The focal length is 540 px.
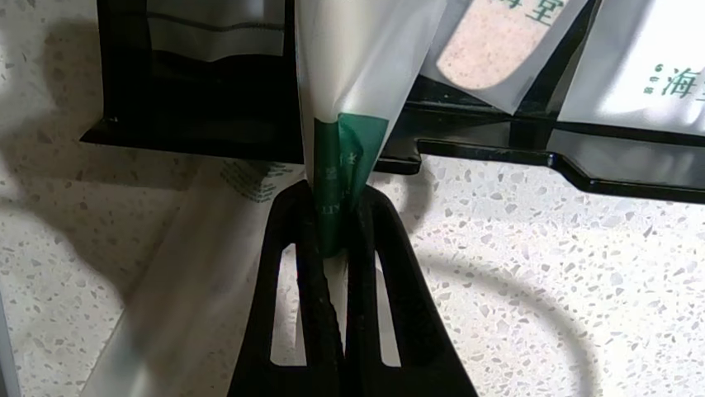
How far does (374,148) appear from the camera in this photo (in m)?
0.116

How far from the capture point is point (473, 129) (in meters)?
0.165

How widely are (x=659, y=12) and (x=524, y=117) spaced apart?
4.3 cm

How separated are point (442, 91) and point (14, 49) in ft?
0.454

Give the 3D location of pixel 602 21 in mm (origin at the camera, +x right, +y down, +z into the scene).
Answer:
(70, -50, 163)

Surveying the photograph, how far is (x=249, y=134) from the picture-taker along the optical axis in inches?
5.40

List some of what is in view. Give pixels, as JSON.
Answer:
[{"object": "clear-wrapped toothbrush", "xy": [365, 30]}]

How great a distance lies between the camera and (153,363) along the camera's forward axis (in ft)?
0.768

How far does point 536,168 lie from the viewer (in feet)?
0.683

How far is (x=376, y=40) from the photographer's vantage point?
0.107 metres

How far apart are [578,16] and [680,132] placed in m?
0.052

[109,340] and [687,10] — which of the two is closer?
[687,10]

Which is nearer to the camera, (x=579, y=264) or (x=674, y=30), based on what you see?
(x=674, y=30)

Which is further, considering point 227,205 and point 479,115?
point 227,205

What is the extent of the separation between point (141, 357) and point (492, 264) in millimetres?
159

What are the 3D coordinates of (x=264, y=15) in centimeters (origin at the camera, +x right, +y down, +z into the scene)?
(-2.5, -5.1, 15.1)

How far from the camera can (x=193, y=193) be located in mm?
197

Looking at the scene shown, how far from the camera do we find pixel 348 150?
0.114 m
